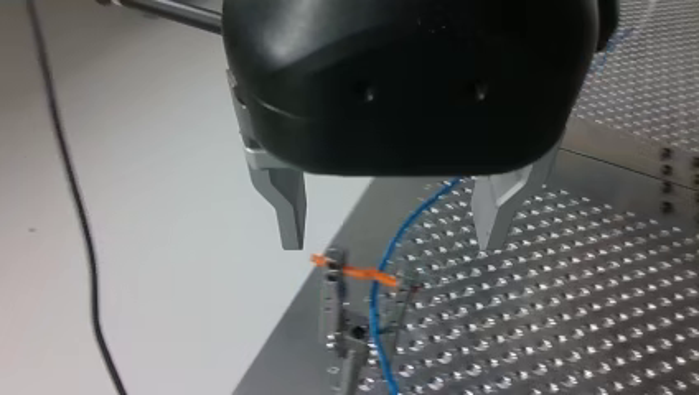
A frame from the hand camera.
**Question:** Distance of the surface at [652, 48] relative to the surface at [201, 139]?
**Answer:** Straight line: 61.1 cm.

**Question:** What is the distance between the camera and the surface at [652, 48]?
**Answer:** 69.2 cm or so.

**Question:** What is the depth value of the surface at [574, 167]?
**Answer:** 49.2 cm, roughly.

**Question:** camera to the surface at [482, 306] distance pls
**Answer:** Roughly 36.7 cm.

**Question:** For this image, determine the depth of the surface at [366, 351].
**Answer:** Approximately 20.8 cm.

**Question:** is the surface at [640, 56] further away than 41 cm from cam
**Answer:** yes

